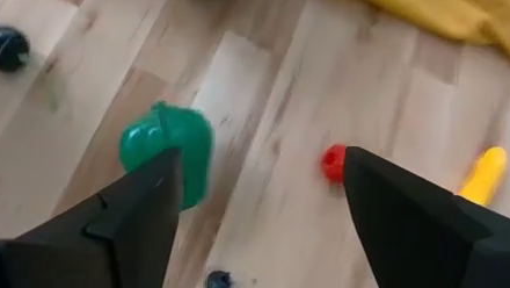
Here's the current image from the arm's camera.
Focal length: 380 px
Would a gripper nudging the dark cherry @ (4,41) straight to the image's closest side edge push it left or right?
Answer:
left
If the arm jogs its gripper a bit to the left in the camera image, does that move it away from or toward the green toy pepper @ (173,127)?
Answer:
toward
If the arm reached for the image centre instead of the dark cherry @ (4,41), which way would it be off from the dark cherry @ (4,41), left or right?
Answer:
right
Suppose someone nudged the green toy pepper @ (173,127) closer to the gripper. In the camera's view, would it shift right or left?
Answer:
right
